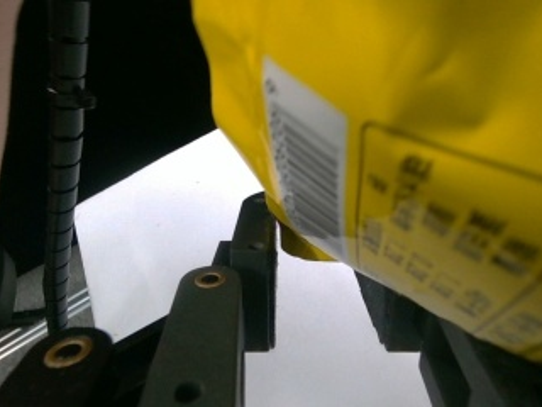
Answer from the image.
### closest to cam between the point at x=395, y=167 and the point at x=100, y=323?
the point at x=395, y=167

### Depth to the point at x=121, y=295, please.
0.277 meters

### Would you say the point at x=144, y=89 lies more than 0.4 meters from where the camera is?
yes

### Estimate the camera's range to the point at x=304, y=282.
0.241 meters

